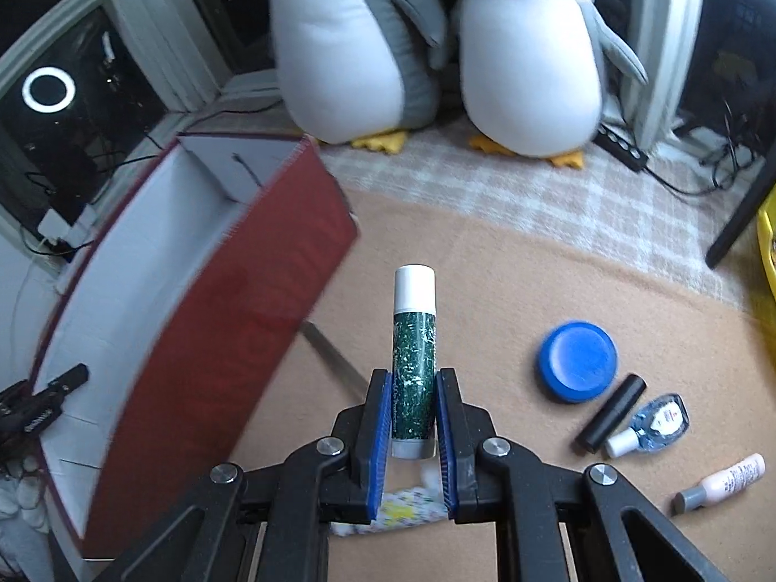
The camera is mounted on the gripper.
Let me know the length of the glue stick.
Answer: Lengthwise, the glue stick comes in at around 7.1 cm.
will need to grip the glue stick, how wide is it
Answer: Measured across, the glue stick comes to 1.5 cm.
